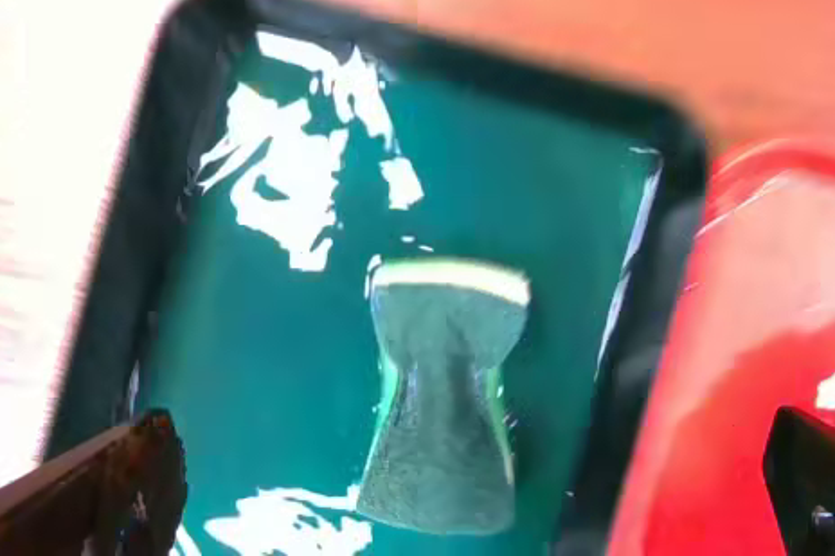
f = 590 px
[INFO] the sponge ahead of fingertips along the gripper's axis: 9.5 centimeters
[INFO] the sponge left-right offset from the jaws: Left 0.9 centimeters
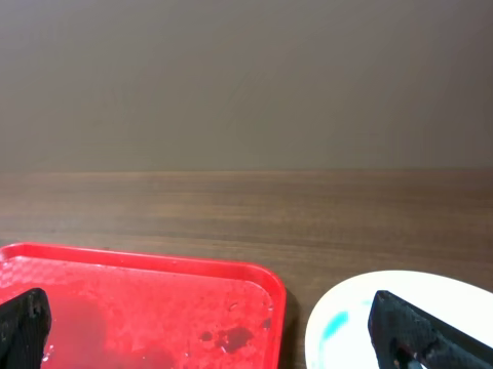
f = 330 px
[INFO] the tray at (154, 312) ahead of fingertips along the gripper's axis: 18.0 centimeters
[INFO] the tray at (154, 312) left-right offset from the jaws: Left 5.7 centimeters
